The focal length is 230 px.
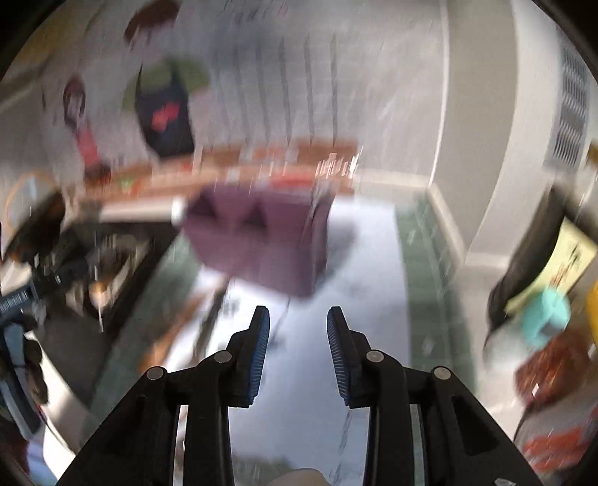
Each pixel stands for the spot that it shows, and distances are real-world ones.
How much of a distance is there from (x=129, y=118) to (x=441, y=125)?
663 millimetres

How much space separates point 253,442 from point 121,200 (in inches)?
28.73

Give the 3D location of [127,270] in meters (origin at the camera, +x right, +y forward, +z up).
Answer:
(-0.315, 0.337, -0.031)

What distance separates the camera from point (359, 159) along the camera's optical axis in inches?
14.88

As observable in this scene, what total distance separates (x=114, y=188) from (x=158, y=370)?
75.7 centimetres

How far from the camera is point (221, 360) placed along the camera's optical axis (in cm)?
7.2

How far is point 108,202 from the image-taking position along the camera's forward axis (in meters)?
0.57

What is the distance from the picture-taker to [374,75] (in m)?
0.26

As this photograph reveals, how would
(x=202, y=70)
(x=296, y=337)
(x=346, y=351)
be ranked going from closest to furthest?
(x=346, y=351)
(x=296, y=337)
(x=202, y=70)

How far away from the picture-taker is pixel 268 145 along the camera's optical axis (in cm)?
39.4

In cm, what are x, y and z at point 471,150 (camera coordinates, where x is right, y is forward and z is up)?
(22.2, 21.0, 13.3)

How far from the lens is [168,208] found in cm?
47.7

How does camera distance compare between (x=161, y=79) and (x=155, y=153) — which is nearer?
(x=161, y=79)

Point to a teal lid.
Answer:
(543, 317)

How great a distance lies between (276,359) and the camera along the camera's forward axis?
23.3 cm

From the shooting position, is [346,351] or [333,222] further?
[333,222]

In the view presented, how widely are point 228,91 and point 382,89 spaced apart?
0.26 metres

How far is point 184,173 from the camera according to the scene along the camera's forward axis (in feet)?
1.54
